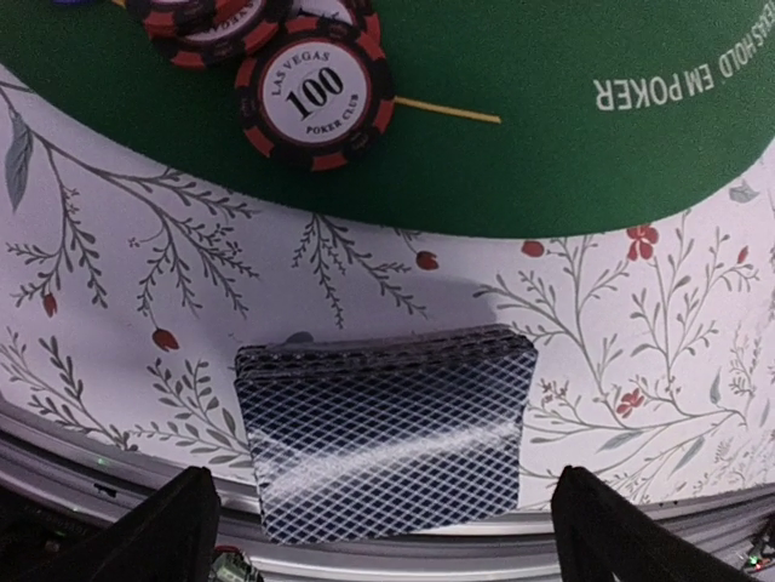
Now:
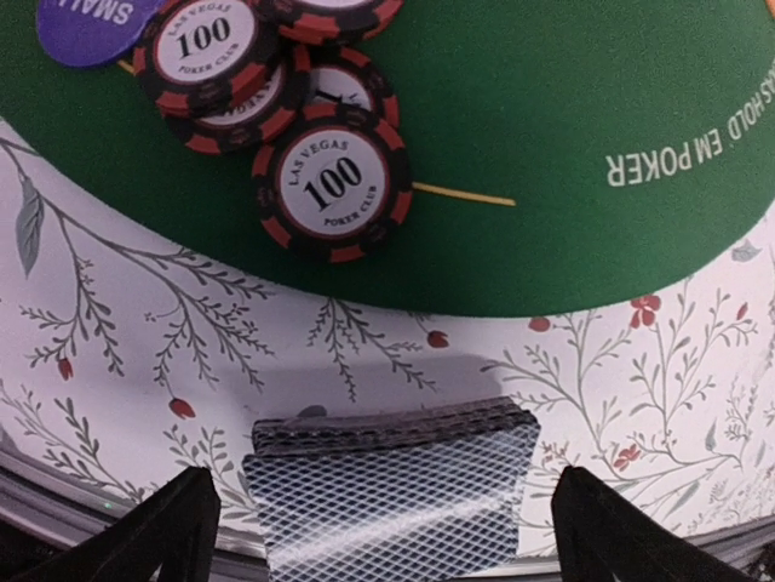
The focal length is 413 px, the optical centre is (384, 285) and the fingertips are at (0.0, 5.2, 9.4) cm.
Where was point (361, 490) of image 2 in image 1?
[349, 417]
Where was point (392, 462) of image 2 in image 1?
[383, 383]
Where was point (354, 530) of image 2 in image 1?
[342, 463]
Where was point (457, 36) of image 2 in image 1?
out of view
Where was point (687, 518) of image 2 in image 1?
[692, 477]
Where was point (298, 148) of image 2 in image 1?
[280, 60]
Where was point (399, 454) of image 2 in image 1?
[389, 374]
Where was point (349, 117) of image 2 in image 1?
[331, 29]
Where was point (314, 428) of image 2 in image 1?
[298, 351]
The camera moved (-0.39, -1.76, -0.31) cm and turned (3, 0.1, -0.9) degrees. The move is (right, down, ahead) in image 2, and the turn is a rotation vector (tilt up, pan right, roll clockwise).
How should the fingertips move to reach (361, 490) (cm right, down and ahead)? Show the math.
Same point in image 1: (349, 417)
Lens distortion: too large to triangulate
Estimated depth ~ 10.6 cm
Right of the camera ~ -0.6 cm
Down from the camera ~ 5.7 cm
Offset = (right, down, depth) - fingertips = (-0.6, 5.7, 10.6) - (0.0, 5.2, 9.4) = (-0.6, 0.5, 1.2) cm
Between the fingers? maybe
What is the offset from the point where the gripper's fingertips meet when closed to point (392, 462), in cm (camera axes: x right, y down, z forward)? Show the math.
Same point in image 1: (383, 383)
Lens distortion: too large to triangulate
Estimated depth ~ 10.7 cm
Right of the camera ~ 0.2 cm
Down from the camera ~ 4.9 cm
Offset = (right, down, depth) - fingertips = (0.2, 4.9, 10.7) - (0.0, 5.2, 9.4) = (0.2, -0.3, 1.3) cm
Between the fingers? maybe
